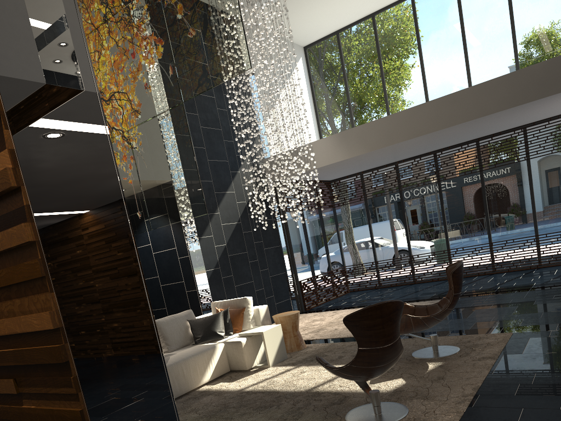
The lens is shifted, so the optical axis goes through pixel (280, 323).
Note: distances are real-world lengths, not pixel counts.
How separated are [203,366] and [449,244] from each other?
7.09m

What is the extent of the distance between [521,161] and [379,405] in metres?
7.92

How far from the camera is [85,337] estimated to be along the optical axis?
133 cm

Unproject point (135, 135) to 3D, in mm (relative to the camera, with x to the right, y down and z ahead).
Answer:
(-816, -1060, 2651)

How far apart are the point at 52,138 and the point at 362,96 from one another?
35.4 feet

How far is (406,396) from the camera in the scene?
394 centimetres

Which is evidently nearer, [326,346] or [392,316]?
[392,316]

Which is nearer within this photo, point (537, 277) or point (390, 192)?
point (537, 277)

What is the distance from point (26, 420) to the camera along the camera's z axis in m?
1.49

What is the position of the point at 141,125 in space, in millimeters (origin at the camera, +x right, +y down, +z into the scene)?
(-770, -1094, 2609)

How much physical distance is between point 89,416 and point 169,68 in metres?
1.90

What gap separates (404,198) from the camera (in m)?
10.8

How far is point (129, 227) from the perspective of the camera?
1481 millimetres

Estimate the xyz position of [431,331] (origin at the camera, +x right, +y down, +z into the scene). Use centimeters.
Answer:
(195, 9, 607)

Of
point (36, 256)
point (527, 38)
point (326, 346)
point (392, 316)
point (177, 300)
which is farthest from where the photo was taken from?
point (527, 38)

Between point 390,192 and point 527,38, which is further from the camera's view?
point 390,192

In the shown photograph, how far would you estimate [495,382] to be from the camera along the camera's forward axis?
3872 millimetres

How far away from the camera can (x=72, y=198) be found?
133 cm

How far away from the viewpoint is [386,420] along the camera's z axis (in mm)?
3505

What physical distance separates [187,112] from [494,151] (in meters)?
6.06

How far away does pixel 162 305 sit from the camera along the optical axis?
8.29 m

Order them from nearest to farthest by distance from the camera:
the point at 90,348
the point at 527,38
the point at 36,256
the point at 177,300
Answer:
1. the point at 36,256
2. the point at 90,348
3. the point at 177,300
4. the point at 527,38

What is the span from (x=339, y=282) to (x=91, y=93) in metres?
10.4
